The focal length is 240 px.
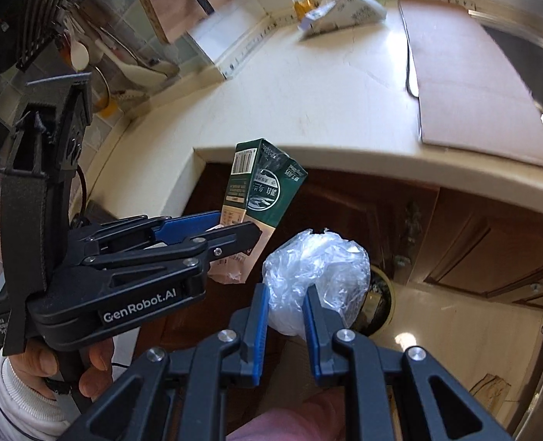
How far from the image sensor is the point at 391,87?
8.68 inches

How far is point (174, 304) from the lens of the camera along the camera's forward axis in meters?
0.09

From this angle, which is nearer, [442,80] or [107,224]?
[107,224]

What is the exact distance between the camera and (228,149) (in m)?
0.31

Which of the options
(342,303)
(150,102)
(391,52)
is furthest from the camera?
(150,102)

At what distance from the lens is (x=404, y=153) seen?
183mm

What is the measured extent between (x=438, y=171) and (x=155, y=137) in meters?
0.53

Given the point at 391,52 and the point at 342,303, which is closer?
the point at 342,303

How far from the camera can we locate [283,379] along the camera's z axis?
0.82 metres

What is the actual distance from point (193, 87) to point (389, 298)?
2.522ft

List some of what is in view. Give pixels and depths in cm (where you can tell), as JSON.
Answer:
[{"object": "round bin", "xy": [376, 306], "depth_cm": 68.7}, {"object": "crumpled clear plastic bag", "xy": [317, 272]}]

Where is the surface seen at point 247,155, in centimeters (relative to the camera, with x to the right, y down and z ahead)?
(-1.7, -4.7, 16.7)

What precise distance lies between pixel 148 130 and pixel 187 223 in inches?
19.92

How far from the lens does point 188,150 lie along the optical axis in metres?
0.36

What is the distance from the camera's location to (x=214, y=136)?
0.34 m

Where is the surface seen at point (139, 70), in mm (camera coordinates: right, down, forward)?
(-303, -340, 393)

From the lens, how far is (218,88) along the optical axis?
1.368ft

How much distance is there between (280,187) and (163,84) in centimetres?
52.5
